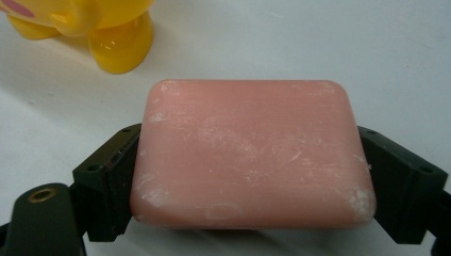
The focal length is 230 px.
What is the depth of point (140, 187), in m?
0.06
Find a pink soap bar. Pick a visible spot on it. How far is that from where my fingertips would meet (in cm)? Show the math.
Where the fingertips would meet: at (243, 141), depth: about 11.2 cm
Pink soap bar: at (251, 162), depth: about 6.6 cm
Forward = object depth - fingertip depth = 6.6 - 11.2 = -4.6 cm
Right of the fingertips: about -0.1 cm
Down from the fingertips: about 0.3 cm
Straight-line distance = sqrt(forward^2 + right^2 + down^2) = sqrt((-4.6)^2 + (-0.1)^2 + 0.3^2) = 4.6 cm
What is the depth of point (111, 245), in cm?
8.8
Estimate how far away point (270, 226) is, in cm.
6.2
